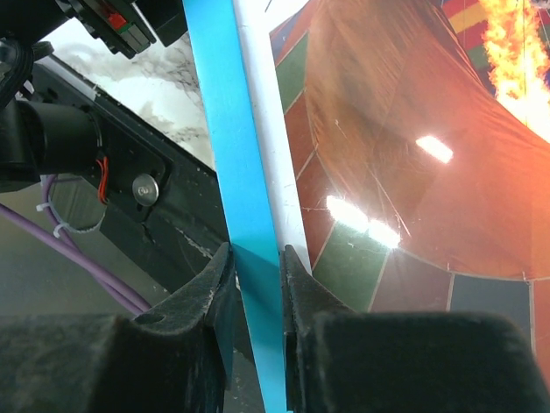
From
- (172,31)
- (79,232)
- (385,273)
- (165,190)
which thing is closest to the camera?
(172,31)

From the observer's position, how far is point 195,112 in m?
0.291

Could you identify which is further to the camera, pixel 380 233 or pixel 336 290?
pixel 336 290

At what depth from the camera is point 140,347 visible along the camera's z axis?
0.041 meters

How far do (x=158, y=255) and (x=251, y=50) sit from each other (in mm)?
242

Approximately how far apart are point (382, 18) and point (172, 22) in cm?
13.2

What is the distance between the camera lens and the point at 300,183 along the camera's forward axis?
10.04 inches

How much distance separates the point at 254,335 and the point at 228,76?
104 millimetres

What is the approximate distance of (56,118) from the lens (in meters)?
0.285

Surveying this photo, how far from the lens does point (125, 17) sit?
0.465ft

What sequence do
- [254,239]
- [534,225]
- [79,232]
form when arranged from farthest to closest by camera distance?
[79,232] > [534,225] > [254,239]

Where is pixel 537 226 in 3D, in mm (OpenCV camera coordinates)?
(156, 12, 200)

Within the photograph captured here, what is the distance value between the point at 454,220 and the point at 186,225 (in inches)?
8.54

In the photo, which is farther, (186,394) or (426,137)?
(426,137)

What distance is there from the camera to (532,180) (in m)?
0.197

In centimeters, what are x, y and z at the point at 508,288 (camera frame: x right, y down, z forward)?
(14.7, 5.2, 21.2)

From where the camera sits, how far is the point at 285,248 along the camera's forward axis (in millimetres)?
136

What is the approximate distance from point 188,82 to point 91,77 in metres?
0.115

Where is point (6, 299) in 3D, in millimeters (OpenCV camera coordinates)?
(-351, 121, 445)

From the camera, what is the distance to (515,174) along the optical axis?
0.656ft

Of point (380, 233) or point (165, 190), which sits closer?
point (380, 233)

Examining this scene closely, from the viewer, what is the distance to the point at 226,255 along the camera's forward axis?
12.6 centimetres

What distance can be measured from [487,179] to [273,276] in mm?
154
